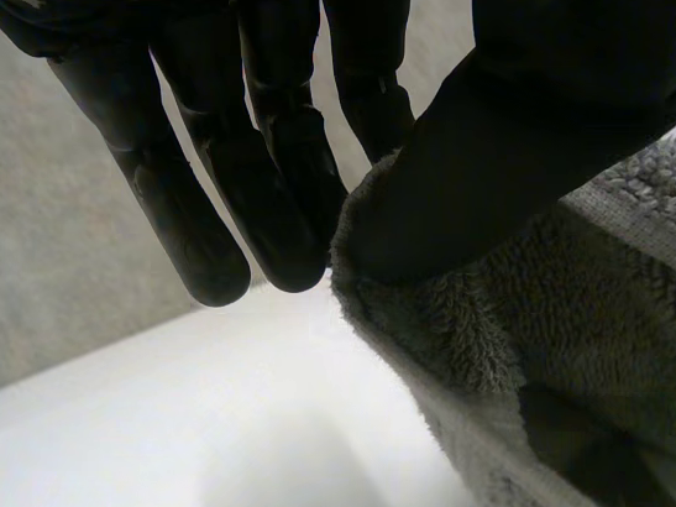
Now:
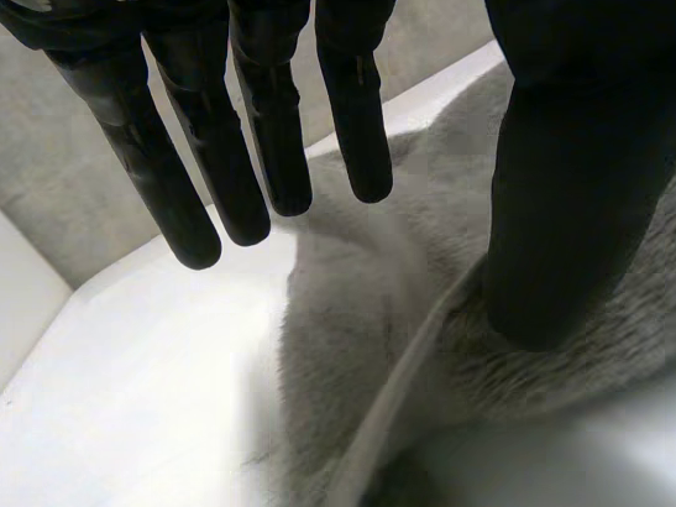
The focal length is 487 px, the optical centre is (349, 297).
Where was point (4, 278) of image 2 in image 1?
out of view
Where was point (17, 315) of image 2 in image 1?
out of view
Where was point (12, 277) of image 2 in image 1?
out of view
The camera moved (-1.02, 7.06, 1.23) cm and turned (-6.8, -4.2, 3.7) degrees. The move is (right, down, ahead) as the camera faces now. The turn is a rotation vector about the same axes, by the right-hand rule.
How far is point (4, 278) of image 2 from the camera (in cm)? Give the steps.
Match in image 1: out of view, so can't triangulate
Depth by eye: about 60.0 cm
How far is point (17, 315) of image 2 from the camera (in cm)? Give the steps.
Match in image 1: out of view, so can't triangulate
Depth by eye: about 59.1 cm
